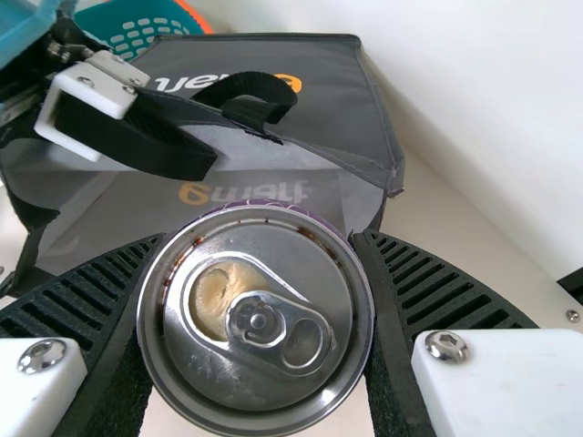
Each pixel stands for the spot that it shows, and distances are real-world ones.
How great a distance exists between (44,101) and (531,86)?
374mm

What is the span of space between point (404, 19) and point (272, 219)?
0.403 metres

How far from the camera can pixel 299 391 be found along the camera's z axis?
0.083 meters

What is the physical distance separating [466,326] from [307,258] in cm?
3.8

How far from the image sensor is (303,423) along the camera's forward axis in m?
0.081

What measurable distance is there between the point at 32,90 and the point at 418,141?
1.457ft

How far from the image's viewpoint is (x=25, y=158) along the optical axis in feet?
0.750

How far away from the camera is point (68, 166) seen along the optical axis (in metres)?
0.237

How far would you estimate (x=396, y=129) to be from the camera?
1.729 feet

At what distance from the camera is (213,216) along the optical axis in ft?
0.289

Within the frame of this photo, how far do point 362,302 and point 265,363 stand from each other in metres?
0.027

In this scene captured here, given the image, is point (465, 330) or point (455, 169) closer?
point (465, 330)

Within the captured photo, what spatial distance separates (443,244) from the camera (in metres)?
0.452

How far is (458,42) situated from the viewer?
14.03 inches

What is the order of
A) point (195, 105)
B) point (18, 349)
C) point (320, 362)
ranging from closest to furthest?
point (18, 349)
point (320, 362)
point (195, 105)

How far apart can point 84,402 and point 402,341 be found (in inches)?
2.37

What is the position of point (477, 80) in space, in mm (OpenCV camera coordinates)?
(190, -141, 362)

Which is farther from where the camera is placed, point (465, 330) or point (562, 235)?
point (562, 235)

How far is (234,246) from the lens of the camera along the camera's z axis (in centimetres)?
8.8

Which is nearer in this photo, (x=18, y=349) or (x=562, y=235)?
(x=18, y=349)

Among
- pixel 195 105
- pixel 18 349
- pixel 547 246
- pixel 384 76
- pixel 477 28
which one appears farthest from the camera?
pixel 384 76

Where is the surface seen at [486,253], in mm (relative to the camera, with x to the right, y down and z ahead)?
(242, 44, 442)

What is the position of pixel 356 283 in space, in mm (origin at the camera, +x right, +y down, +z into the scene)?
(16, 16, 88)
